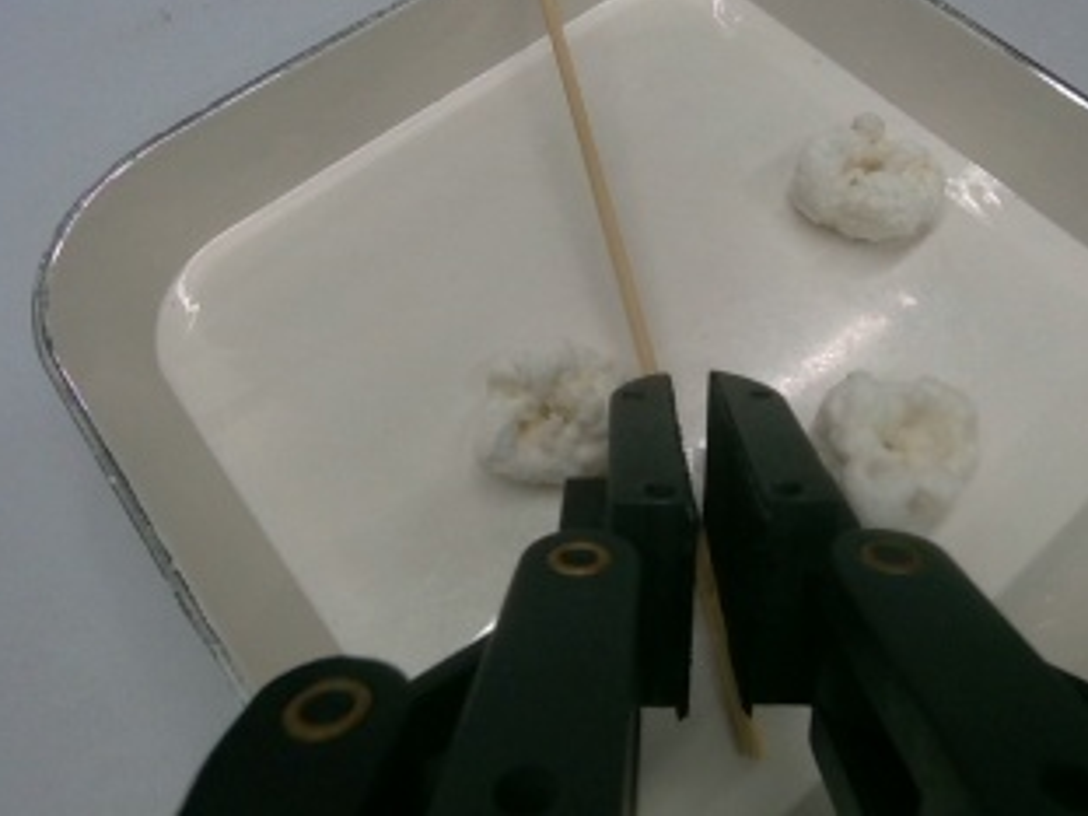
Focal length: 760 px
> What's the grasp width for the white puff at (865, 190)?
2.3 centimeters
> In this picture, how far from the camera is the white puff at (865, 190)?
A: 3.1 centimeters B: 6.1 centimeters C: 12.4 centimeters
C
